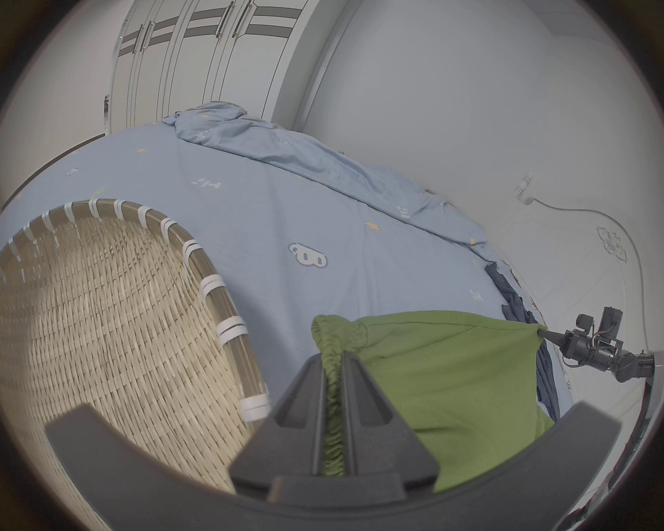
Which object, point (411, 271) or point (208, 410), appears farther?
point (411, 271)

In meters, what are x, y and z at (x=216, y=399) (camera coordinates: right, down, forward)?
(-0.071, 0.082, 0.080)

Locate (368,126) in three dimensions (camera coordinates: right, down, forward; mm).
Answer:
(265, -1030, 1104)

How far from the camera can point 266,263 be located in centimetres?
19.0

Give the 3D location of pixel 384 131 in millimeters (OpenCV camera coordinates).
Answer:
(387, -1005, 1115)

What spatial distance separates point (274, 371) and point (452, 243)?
0.642 m

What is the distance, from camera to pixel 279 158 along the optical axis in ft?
1.301

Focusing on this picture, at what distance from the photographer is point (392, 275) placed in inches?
10.52

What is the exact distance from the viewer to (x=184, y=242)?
0.078 meters

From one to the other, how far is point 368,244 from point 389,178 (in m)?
0.398

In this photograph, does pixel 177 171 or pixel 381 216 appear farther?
pixel 381 216

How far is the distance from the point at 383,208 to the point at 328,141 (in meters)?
1.113

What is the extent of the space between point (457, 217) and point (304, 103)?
4.144 ft

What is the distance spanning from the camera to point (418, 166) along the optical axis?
1256 mm

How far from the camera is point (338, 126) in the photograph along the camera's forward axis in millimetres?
1128

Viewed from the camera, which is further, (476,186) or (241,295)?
(476,186)

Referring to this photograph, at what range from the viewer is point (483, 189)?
1.146 meters

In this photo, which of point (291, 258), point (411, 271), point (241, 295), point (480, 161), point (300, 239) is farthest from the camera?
point (480, 161)

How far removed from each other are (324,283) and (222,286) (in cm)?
13.8

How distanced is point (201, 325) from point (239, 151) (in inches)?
17.85

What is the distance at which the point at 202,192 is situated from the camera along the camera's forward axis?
0.229 metres

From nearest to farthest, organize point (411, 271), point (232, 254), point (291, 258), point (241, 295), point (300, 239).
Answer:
point (241, 295), point (232, 254), point (291, 258), point (300, 239), point (411, 271)

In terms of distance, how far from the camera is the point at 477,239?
60.1 centimetres
